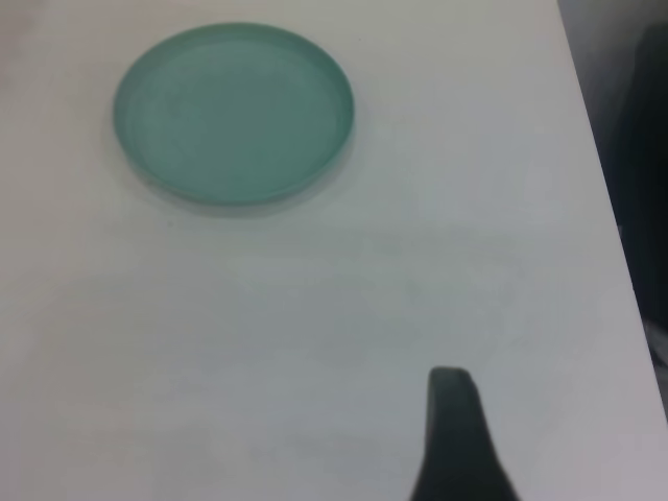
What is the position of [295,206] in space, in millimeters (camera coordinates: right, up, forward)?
(-27, 41, 523)

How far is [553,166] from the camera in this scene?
562 mm

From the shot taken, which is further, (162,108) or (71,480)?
(162,108)

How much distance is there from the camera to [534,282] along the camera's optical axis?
1.640 feet

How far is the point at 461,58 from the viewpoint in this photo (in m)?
0.624

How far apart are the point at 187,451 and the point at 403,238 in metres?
0.230

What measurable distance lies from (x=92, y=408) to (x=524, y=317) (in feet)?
1.036

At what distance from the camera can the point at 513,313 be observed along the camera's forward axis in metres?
0.485

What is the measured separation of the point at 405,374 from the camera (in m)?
0.454

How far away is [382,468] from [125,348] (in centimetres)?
19.6

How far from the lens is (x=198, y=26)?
2.045ft

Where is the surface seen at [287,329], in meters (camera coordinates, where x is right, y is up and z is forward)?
(-0.030, -0.054, 0.466)

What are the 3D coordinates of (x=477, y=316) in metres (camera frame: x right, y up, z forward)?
(0.113, -0.046, 0.482)

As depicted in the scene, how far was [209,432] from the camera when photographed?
0.424 m

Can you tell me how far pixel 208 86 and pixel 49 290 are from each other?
230 millimetres

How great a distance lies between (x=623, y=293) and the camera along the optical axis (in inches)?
19.65

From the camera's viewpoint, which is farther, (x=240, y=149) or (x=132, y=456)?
(x=240, y=149)

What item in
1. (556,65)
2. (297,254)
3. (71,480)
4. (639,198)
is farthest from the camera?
(639,198)

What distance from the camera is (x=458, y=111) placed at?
58.9 centimetres

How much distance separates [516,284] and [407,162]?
14.2cm

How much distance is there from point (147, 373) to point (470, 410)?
1.218 ft

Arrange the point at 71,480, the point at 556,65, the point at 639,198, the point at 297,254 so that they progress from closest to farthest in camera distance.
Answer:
1. the point at 71,480
2. the point at 297,254
3. the point at 556,65
4. the point at 639,198

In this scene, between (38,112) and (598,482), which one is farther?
(38,112)
